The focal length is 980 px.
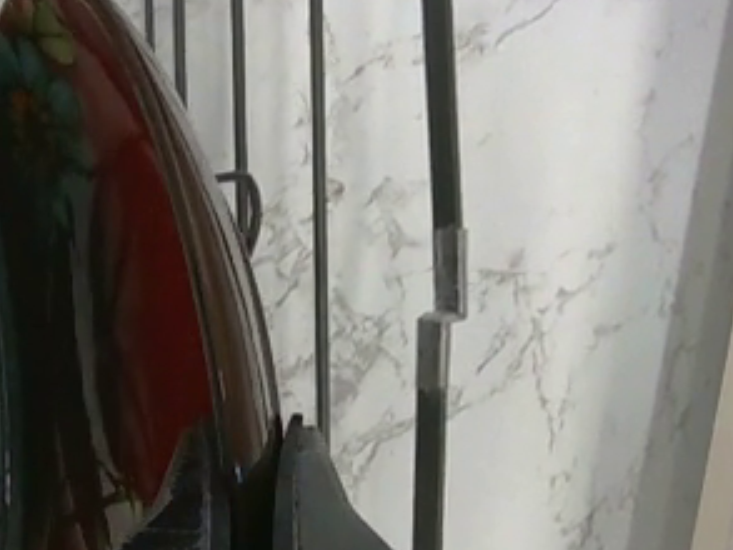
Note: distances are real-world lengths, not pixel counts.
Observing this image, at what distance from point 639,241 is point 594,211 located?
0.031 meters

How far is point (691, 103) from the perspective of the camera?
45.9 centimetres

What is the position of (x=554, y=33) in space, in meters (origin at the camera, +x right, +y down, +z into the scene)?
(0.075, -0.098, 0.410)

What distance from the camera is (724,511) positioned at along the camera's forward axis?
1.252ft

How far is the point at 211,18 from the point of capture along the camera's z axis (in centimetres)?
32.4

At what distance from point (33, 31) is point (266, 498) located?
0.102 m

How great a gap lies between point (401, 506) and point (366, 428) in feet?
0.115

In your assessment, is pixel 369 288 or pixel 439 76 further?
pixel 369 288

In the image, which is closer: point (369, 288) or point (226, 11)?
point (226, 11)

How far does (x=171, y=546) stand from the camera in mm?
95

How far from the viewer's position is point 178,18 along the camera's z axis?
31.7 centimetres

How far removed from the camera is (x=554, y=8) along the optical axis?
41.0 centimetres

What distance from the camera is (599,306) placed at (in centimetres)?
42.8

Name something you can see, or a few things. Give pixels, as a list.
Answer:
- dark dish (111,288)

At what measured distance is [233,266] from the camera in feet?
0.442

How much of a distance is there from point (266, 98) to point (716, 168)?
23.6 cm

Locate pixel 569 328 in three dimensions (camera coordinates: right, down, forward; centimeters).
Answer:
(8.4, 2.3, 41.8)
